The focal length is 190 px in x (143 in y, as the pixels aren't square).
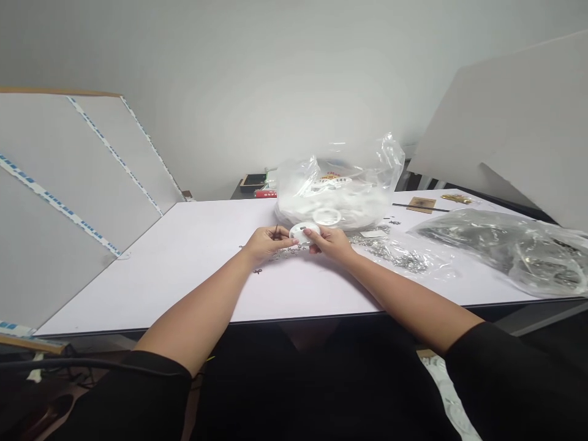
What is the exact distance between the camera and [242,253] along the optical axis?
1.206 ft

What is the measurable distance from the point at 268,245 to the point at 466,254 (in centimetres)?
46.2

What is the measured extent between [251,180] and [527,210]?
1.37 metres

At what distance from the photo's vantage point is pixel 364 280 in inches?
13.79

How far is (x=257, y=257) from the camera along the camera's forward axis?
37.6 cm

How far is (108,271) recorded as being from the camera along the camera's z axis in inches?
17.39

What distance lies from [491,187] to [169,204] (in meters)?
1.30

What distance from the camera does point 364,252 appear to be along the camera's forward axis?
1.563ft

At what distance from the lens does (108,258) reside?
0.47m

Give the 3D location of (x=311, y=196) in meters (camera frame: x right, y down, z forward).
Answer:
(0.043, -0.080, 0.491)

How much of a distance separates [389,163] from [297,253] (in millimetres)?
331

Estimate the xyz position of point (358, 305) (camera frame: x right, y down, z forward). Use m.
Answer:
(0.116, 0.205, 0.356)

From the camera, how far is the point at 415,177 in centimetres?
159.3

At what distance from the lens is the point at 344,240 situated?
390mm

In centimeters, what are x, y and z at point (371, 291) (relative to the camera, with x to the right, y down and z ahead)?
(13.5, 16.7, 34.6)

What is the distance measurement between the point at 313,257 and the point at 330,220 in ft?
0.42

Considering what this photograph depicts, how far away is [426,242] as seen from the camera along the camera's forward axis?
1.681ft
